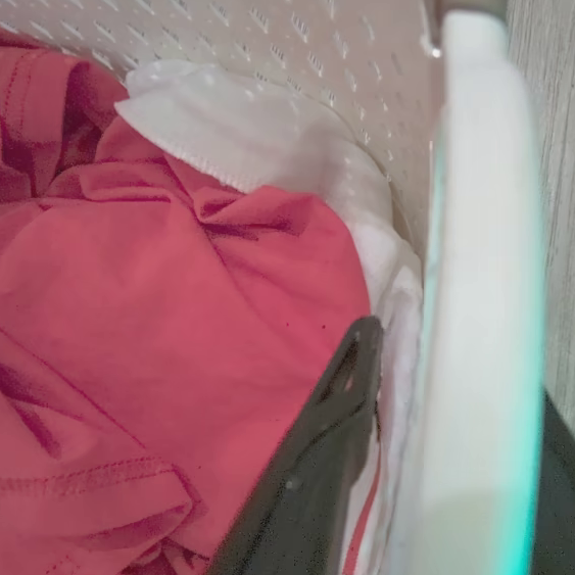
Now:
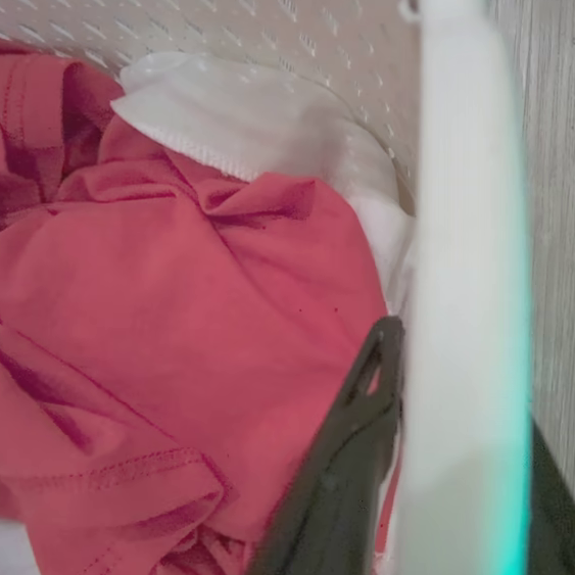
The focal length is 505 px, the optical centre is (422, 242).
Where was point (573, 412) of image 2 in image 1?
out of view
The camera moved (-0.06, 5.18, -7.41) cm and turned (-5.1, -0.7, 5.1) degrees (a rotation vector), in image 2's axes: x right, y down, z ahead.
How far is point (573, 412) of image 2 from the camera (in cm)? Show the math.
In image 1: out of view, so can't triangulate
Depth by eye ≈ 28.4 cm
